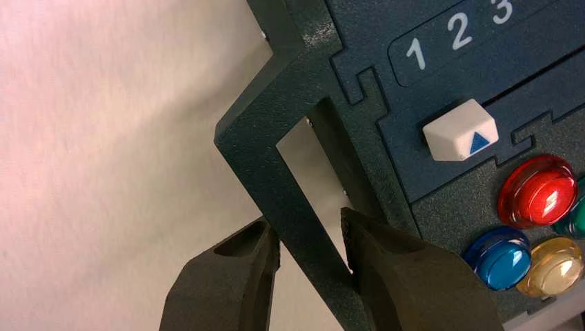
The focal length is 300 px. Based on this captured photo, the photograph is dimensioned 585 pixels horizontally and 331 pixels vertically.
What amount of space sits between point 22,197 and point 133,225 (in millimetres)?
57

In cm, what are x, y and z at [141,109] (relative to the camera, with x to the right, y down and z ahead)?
(-8.0, -3.1, 15.8)

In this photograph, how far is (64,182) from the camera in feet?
0.533

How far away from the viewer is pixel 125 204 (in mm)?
174

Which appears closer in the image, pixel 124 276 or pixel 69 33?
pixel 69 33

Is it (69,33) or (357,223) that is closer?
(357,223)

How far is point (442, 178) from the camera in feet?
0.402

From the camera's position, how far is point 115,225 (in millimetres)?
178

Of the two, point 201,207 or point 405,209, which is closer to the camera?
point 405,209

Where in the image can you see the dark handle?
[270,166]

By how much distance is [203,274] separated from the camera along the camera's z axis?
0.077 m

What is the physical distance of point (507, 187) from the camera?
0.132m

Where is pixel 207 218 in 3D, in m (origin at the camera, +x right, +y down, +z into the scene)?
(-0.053, 0.032, 0.189)

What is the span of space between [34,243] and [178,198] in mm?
85

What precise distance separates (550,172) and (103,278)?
0.249 m

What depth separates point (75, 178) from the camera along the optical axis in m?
0.163

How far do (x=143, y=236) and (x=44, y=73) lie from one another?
0.333ft

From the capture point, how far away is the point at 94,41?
0.466ft
